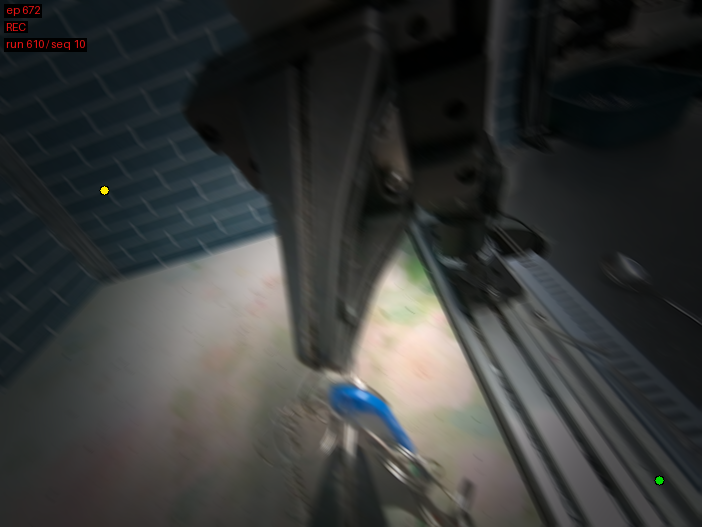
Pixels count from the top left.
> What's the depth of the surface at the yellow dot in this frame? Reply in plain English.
Around 63.7cm.
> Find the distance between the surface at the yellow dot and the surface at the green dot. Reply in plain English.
The distance is about 90.9cm.
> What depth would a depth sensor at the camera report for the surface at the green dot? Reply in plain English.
Depth: 19.7cm.
